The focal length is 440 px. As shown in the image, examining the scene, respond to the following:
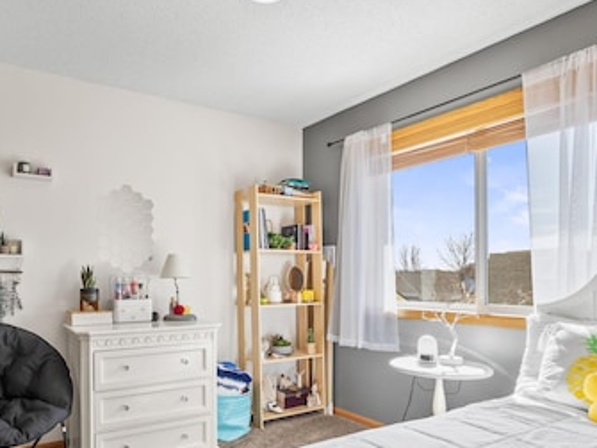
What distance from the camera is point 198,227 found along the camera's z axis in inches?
136

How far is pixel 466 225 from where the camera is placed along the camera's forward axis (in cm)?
320

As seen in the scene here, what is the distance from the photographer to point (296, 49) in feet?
9.36

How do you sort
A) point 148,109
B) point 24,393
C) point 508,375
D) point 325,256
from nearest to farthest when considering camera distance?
point 24,393, point 508,375, point 148,109, point 325,256

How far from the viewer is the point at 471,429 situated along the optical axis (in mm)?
1534

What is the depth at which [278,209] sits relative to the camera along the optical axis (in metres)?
3.97

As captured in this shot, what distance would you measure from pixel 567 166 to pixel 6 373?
10.5 feet

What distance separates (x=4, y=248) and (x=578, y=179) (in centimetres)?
317

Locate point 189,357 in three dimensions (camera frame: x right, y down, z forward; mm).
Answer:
(-725, 881, 2759)

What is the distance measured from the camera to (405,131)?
3.40 m

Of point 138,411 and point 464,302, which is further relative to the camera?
point 464,302

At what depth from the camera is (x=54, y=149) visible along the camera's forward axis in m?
2.83

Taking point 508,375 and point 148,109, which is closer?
point 508,375

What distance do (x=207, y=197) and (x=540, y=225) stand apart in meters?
2.21

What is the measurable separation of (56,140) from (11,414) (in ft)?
5.83

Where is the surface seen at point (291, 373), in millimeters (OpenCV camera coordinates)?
(-88, 1322, 3815)

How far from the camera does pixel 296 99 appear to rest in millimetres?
3628

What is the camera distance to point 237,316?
3551 millimetres

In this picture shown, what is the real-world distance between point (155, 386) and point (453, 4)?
2.66 metres

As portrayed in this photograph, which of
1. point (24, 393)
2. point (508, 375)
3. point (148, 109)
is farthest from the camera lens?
point (148, 109)

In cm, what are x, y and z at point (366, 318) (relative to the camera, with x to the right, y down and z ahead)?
(47, 72, 339)

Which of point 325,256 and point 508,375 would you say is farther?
point 325,256

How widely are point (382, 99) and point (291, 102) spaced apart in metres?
0.68
